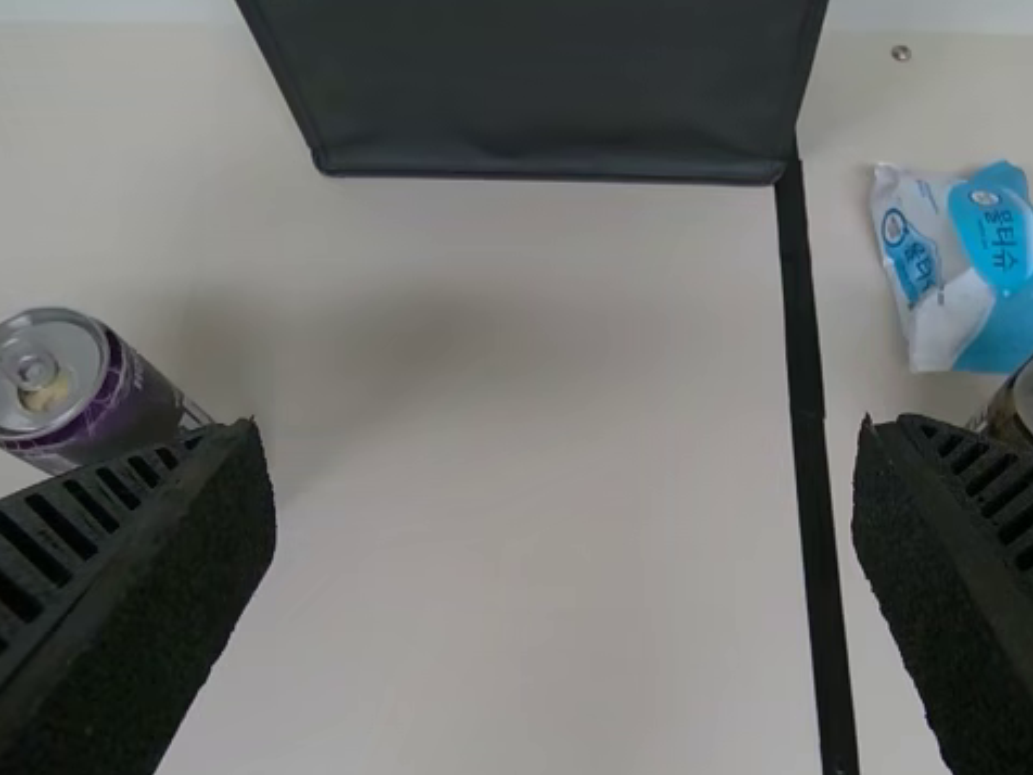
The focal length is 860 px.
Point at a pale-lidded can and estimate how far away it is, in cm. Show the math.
Position in the image: (55, 389)
Endpoints: (25, 459), (126, 343)
Apparent size = √((126 - 25)² + (459 - 343)²) = 154 px
True size ≈ 5.3 cm
Distance = focal length · true size / apparent size = 860 · 5.3 / 154 = 29.6 cm
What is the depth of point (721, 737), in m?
0.402
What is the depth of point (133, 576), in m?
0.081
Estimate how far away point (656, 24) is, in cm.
42.9
